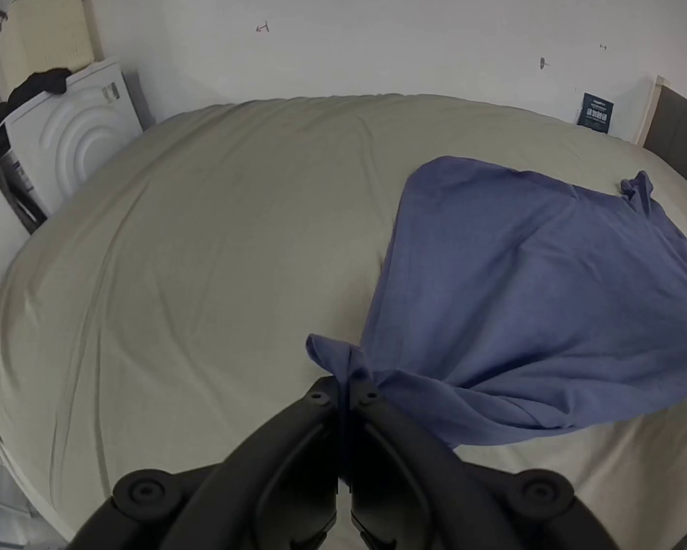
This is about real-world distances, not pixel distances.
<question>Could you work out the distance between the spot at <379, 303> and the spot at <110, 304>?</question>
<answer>~13.1 inches.</answer>
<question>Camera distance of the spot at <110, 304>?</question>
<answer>~10.8 inches.</answer>
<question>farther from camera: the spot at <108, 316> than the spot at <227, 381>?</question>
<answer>Yep.</answer>
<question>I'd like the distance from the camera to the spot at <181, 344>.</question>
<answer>~9.5 inches.</answer>
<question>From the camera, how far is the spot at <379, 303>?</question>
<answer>~10.0 inches.</answer>
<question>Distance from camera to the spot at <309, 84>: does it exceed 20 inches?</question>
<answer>Yep.</answer>
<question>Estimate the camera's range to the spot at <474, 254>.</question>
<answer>~10.9 inches.</answer>
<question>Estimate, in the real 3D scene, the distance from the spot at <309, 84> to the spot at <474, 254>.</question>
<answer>~34.7 inches.</answer>
